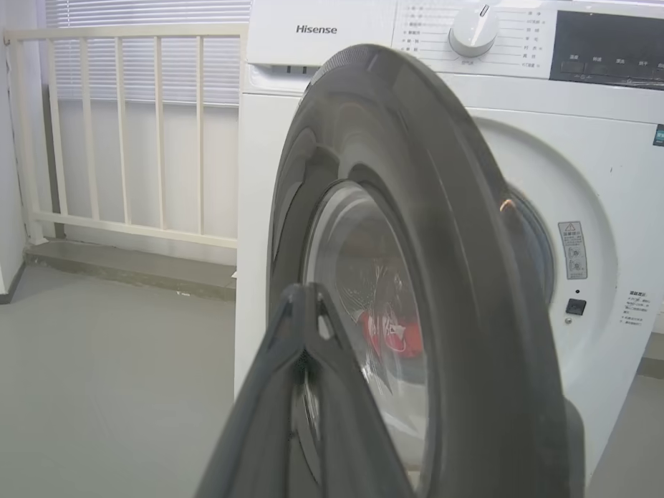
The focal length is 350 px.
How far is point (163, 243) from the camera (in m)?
1.793
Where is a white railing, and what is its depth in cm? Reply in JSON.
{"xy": [200, 31], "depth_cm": 139.8}
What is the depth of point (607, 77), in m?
0.403
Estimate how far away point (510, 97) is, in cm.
43.2
